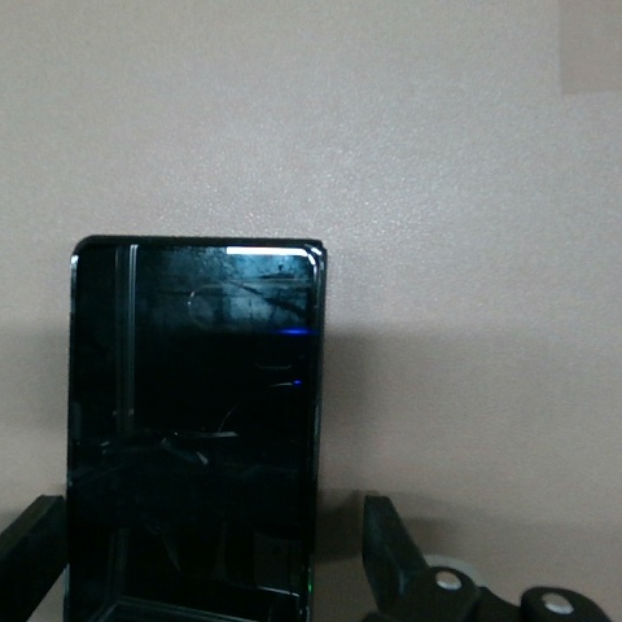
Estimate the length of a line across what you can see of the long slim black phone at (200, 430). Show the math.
Physical size ≈ 6.6 cm
Opposite edges: (68, 428), (317, 433)
Size in pixels = √((317 - 68)² + (433 - 428)²) = 249 px
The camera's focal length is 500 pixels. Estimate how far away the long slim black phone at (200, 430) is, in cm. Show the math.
Distance from the camera = focal length · physical size / size in pixels = 500 · 6.6 / 249 = 13.3 cm
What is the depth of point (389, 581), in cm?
12.0
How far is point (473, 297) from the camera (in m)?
0.14
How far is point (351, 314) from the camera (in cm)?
14.1
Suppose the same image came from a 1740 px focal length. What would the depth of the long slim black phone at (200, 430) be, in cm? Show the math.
Distance from the camera = focal length · physical size / size in pixels = 1740 · 6.6 / 249 = 46.1 cm
